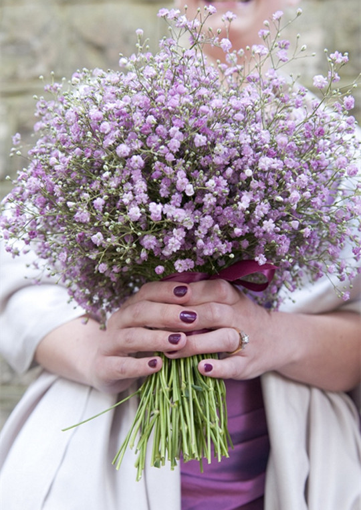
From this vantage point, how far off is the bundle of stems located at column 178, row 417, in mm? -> It's 653 millimeters away.
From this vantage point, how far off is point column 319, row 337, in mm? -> It's 759 millimeters away.
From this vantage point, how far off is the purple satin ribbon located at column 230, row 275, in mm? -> It's 681 millimeters away.
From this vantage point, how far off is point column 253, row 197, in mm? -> It's 623 millimeters away.
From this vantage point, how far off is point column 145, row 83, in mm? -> It's 644 millimeters away.
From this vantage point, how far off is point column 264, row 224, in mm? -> It's 622 millimeters away.
